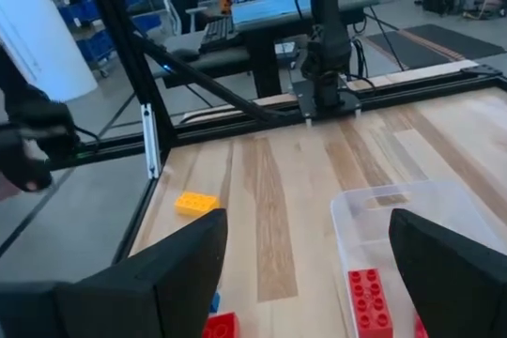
> The red block near 372,314 left of the gripper?
a) No
b) Yes
a
> Along the tool's pointing axis, how far past the tip is the red block near 372,314?
a) 17.5 cm
b) 12.2 cm
b
> Could you tell me how far to the left or right the yellow block near 194,203 is from the fingers?
a) 14.3 cm right
b) 14.3 cm left
b
